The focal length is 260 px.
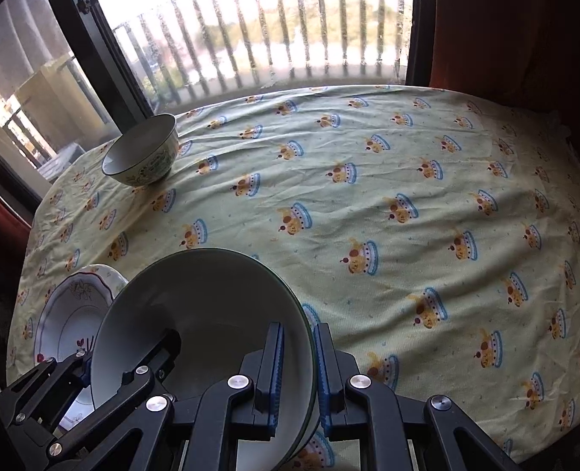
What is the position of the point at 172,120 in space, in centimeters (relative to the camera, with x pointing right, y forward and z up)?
(-16.5, 32.3, 16.7)

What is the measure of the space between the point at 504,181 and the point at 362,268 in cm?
25.4

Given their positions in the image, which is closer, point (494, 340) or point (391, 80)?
point (494, 340)

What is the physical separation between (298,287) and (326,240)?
5.6 centimetres

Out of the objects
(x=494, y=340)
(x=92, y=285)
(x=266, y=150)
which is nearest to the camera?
(x=494, y=340)

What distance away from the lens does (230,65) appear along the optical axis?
1719mm

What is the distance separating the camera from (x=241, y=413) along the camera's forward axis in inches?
2.44

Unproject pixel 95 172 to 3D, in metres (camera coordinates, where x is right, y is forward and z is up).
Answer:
(-0.398, 0.423, 0.143)

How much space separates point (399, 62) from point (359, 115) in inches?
74.52

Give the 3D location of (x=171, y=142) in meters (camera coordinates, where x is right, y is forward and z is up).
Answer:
(-0.154, 0.304, 0.125)

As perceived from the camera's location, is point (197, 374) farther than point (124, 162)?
No

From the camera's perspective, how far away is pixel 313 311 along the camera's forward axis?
0.226m

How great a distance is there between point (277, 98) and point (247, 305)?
0.414 meters

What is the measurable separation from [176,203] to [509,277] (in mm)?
411

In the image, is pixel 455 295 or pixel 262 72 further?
pixel 262 72

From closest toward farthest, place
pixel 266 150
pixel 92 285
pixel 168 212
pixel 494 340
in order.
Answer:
pixel 494 340 → pixel 92 285 → pixel 168 212 → pixel 266 150

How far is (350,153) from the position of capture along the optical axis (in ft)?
1.067

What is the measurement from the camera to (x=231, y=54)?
1.638 m

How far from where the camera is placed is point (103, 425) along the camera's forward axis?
5.0cm

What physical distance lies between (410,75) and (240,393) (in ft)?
2.398

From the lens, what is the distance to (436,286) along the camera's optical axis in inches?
8.61

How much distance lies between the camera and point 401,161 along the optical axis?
30.8 centimetres

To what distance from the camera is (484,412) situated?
148mm
